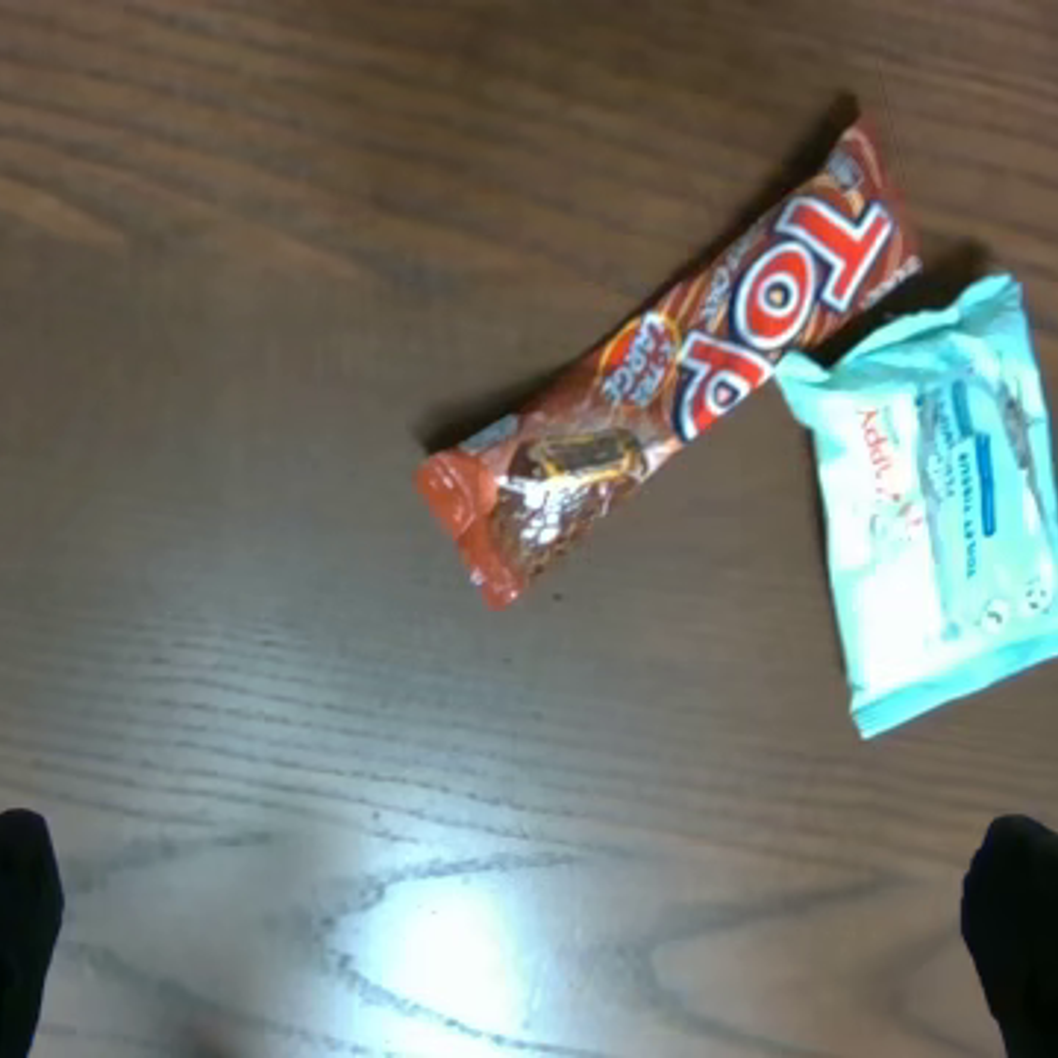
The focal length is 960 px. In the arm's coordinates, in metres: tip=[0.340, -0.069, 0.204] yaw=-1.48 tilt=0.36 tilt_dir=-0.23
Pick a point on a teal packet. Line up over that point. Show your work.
Teal packet: pixel (927, 409)
Going straight down, the gripper lands at: (424, 560)
Gap right in the image: about 0.145 m
Gap up in the image: about 0.049 m
Image right, in the arm's axes = (cos(yaw), sin(yaw)) = (cos(-1.48), sin(-1.48)) = (0.091, -0.996)
Image up, in the arm's axes = (-sin(yaw), cos(yaw)) = (0.996, 0.091)
Move = gap right * image right + gap up * image up = 0.145 * (0.091, -0.996) + 0.049 * (0.996, 0.091) = (0.062, -0.140) m
Target = tip + move = (0.340, -0.069) + (0.062, -0.140) = (0.402, -0.209) m
Length of the move = sqrt(0.062^2 + (-0.140)^2) = 0.153 m
Already lined up (within 0.02 m)? 0.153 >= 0.02, so no
